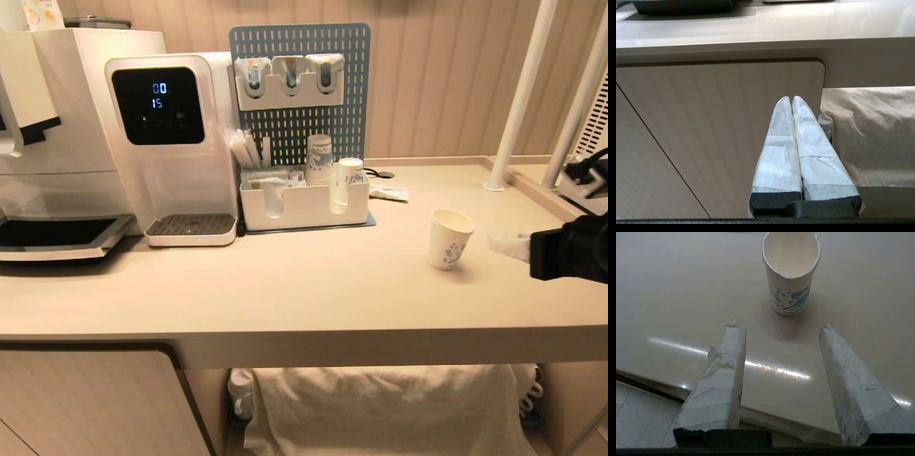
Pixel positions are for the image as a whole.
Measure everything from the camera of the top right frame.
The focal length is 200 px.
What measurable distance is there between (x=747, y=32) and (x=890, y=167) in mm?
649

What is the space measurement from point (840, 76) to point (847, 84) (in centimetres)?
2.9

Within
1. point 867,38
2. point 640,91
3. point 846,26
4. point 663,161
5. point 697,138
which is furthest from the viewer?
point 663,161

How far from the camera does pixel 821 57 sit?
1.210 feet

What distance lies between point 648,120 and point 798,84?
1.186 ft

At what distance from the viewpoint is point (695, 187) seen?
70.6cm

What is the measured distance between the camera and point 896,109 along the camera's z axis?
2.119ft

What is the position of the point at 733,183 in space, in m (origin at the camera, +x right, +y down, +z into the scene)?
(-0.105, 0.240, 0.677)

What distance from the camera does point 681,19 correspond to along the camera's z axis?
47.0 cm

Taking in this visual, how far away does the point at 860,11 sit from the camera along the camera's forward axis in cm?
43.5

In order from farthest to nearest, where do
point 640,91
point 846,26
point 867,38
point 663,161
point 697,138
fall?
point 663,161 > point 697,138 > point 640,91 > point 846,26 > point 867,38

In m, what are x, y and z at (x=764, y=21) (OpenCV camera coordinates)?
(-0.002, -0.187, 0.423)

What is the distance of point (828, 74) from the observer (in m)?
0.397

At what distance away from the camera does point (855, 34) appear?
34.7cm

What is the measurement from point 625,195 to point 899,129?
1.011 metres

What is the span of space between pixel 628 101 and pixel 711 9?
0.277 m

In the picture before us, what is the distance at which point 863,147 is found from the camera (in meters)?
0.668

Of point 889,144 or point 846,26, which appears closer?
point 846,26

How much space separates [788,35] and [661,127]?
1.217ft

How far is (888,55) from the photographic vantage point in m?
0.357

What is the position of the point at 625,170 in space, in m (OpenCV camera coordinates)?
(-0.442, 0.185, 0.660)

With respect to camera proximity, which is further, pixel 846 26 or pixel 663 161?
pixel 663 161
